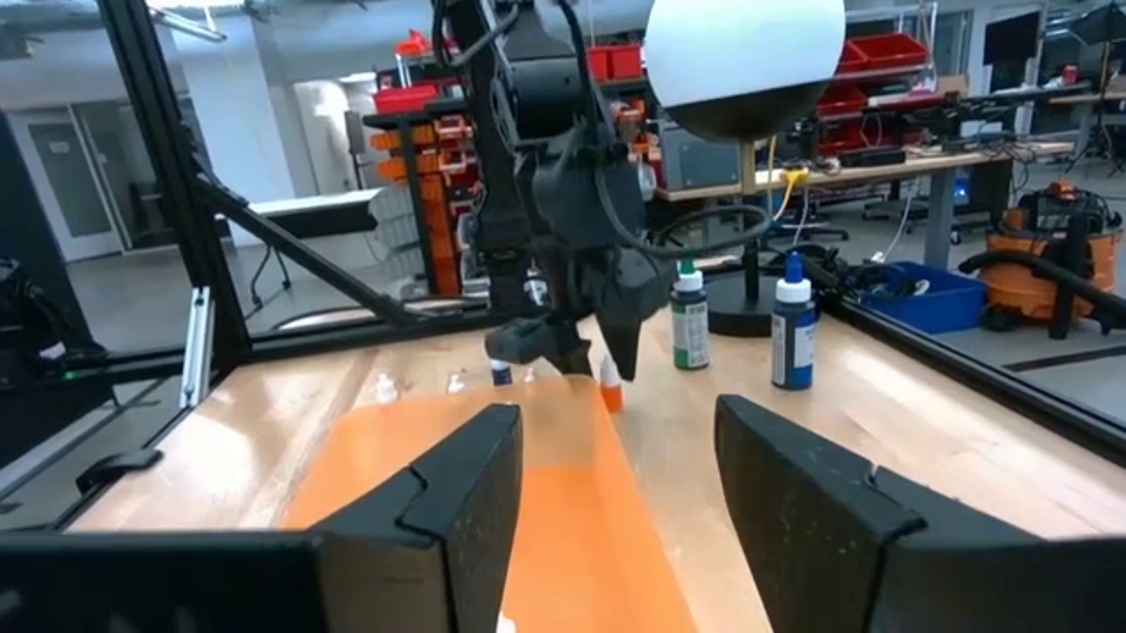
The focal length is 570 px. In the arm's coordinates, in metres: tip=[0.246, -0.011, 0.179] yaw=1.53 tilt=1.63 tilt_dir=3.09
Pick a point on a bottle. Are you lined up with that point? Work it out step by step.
Bottle: at (796, 317)
Going straight down, the gripper lands: below the picture
Offset right in the picture ≈ 0.170 m
Offset up in the picture ≈ 0.359 m
Picture right, in the arm's axes = (cos(yaw), sin(yaw)) = (cos(1.53), sin(1.53)) = (0.041, 0.999)
Picture up, in the arm's axes = (-sin(yaw), cos(yaw)) = (-0.999, 0.041)
Move = offset right × picture right + offset up × picture up = 0.170 × (0.041, 0.999) + 0.359 × (-0.999, 0.041) = (-0.352, 0.185) m
New position = tip + move = (0.246, -0.011) + (-0.352, 0.185) = (-0.106, 0.174) m
Length of the move = √((-0.352)² + 0.185²) = 0.398 m
Lined up (within 0.02 m)? 0.398 ≥ 0.02, so no
